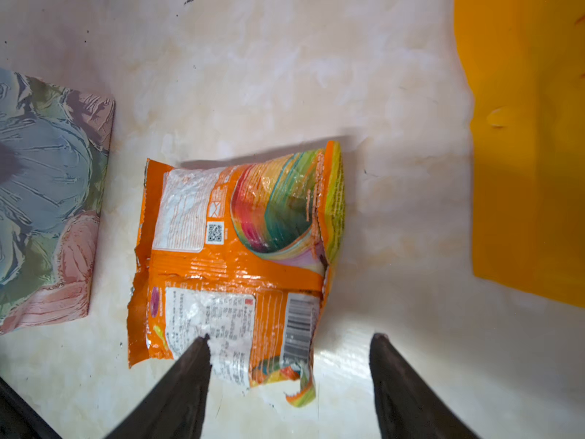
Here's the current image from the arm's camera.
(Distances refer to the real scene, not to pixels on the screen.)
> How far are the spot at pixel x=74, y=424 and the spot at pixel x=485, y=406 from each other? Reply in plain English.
Straight-line distance, the spot at pixel x=74, y=424 to the spot at pixel x=485, y=406: 359 millimeters.
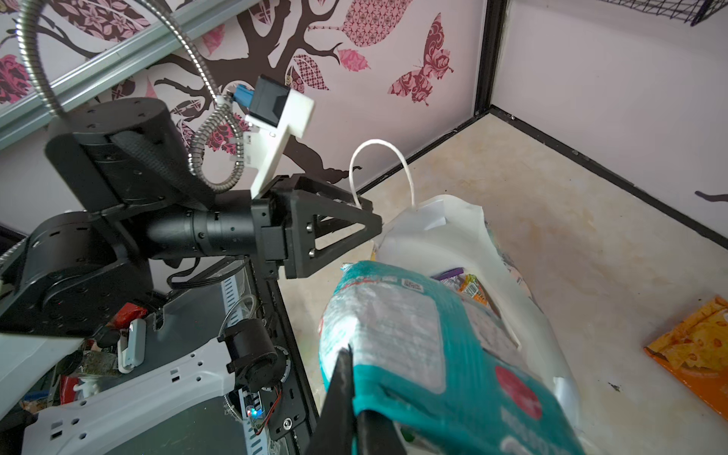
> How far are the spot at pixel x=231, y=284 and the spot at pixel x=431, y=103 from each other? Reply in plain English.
Straight-line distance, the spot at pixel x=231, y=284 to the spot at pixel x=431, y=103: 672 millimeters.
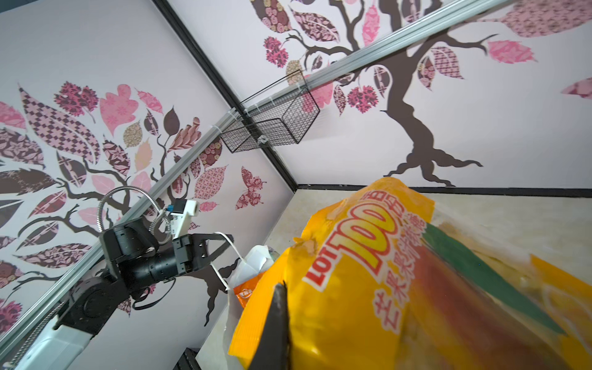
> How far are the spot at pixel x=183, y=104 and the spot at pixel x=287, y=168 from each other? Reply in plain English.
Straight-line distance, the spot at pixel x=183, y=104 to the spot at pixel x=287, y=168: 508 millimeters.
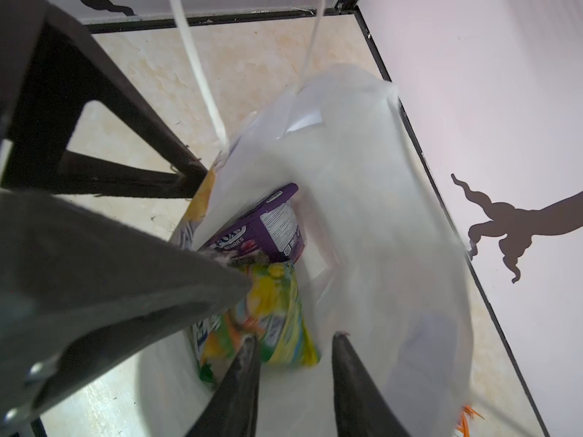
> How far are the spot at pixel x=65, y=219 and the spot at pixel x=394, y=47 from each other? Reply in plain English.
Straight-line distance, the spot at pixel x=65, y=219 to the spot at pixel x=394, y=47: 677 millimeters.
